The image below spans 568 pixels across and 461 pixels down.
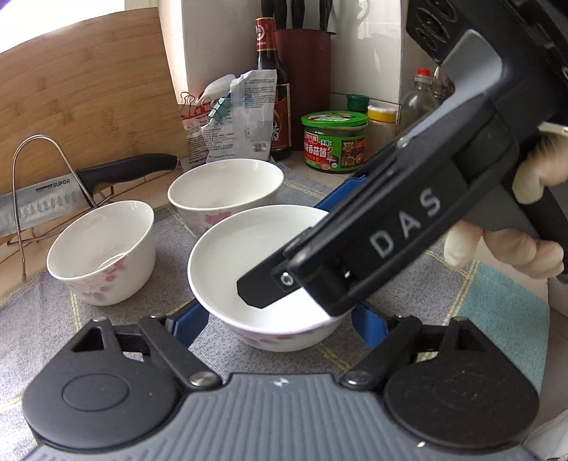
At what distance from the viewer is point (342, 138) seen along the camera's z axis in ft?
1.156

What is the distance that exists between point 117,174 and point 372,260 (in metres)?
0.300

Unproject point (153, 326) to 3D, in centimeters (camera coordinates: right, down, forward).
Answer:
(-4.9, 3.4, 9.0)

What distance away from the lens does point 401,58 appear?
0.333 m

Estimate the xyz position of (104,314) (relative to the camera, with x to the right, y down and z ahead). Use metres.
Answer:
(-0.151, 0.066, 0.183)

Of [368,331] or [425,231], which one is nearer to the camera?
[425,231]

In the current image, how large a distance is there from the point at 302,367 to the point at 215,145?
315 millimetres

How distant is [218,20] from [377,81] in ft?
1.000

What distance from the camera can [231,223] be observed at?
190mm

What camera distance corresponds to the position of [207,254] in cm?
17.0

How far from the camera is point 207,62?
37.4 centimetres

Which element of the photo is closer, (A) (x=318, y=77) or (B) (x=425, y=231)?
(B) (x=425, y=231)

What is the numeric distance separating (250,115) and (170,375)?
1.194 ft

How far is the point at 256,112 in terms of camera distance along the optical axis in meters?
0.356

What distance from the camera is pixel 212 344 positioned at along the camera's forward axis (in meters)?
0.168

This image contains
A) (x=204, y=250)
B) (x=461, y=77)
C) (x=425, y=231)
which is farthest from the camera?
(x=204, y=250)

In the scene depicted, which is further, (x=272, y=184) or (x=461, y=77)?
(x=272, y=184)

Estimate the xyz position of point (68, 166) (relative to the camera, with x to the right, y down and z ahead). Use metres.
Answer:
(-0.235, -0.079, 0.214)

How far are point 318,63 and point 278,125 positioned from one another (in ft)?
0.477

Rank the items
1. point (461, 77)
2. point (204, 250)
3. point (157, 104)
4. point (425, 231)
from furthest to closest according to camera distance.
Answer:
point (157, 104)
point (204, 250)
point (461, 77)
point (425, 231)

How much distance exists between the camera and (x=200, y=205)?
0.913 ft

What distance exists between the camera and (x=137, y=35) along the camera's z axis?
24.3 cm
